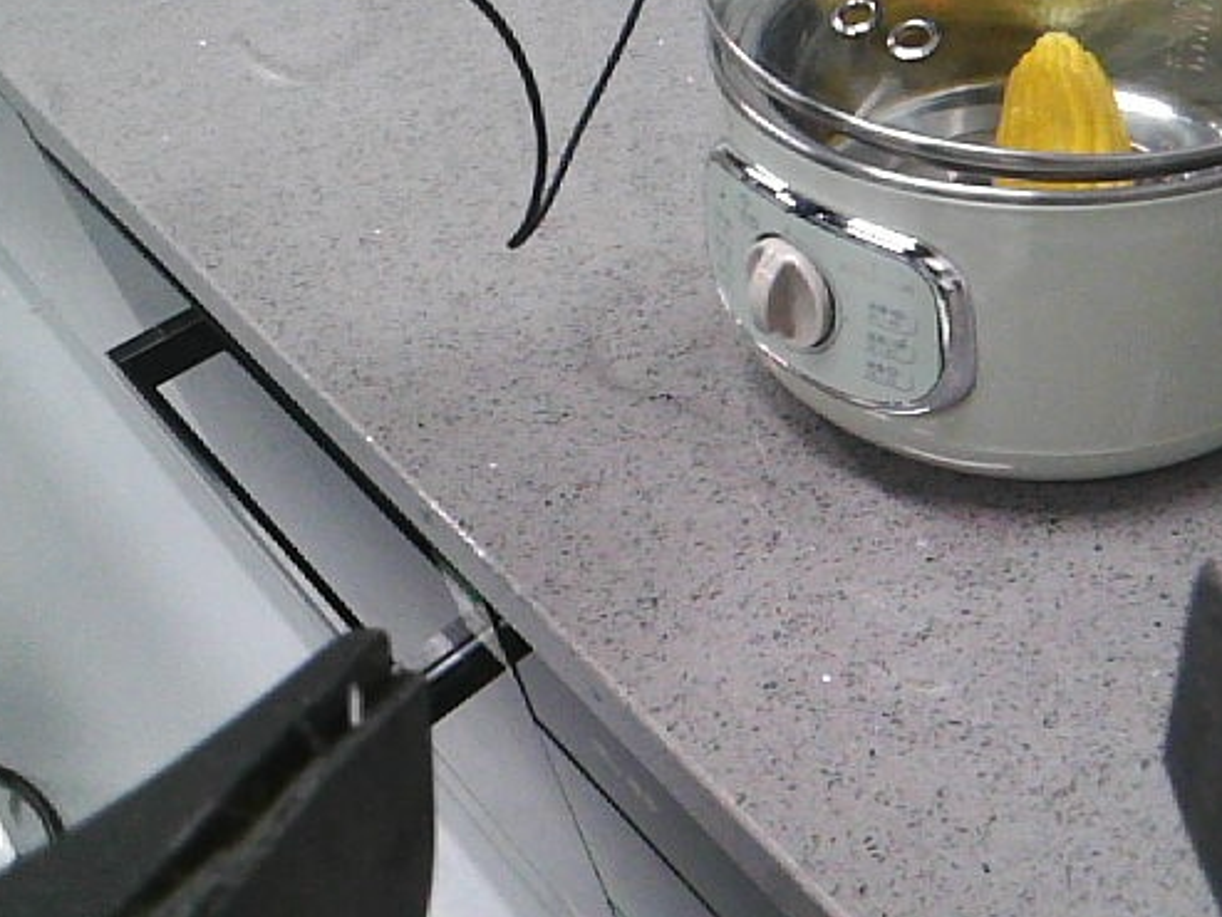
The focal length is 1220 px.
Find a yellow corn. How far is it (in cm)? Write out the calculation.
Position in the image: (1059, 95)
Edges: (1004, 89), (1116, 94)
Apparent span = sqrt((1116 - 1004)**2 + (94 - 89)**2) = 112 px
Physical span ~ 4.4 cm
Depth = focal length * physical span / apparent span = 1220 * 4.4 / 112 = 47.9 cm
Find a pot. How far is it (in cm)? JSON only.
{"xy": [1099, 343], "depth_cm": 36.8}
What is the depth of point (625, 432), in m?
0.479
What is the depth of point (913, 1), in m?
0.510
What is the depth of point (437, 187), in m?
0.623
